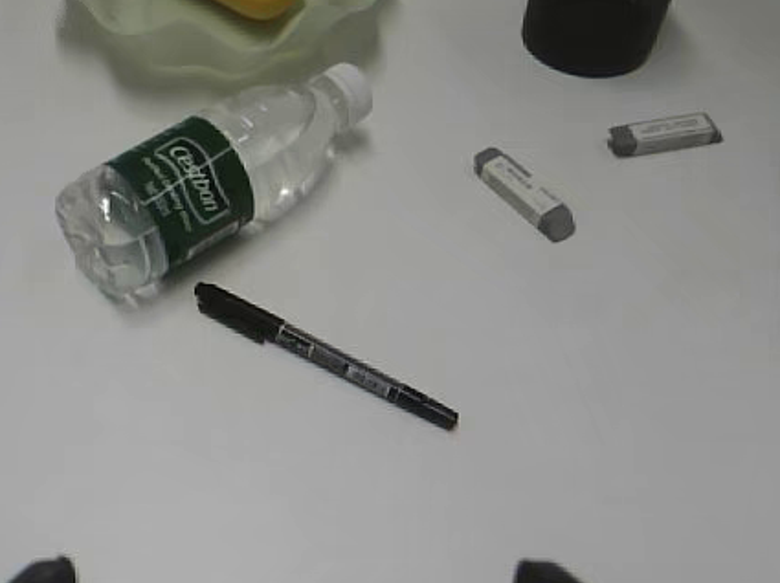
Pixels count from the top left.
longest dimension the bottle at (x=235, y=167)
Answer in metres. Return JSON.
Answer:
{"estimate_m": 0.176}
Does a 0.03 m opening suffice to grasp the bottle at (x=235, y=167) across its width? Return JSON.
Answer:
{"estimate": false}
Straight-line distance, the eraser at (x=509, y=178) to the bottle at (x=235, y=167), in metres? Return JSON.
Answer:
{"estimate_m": 0.149}
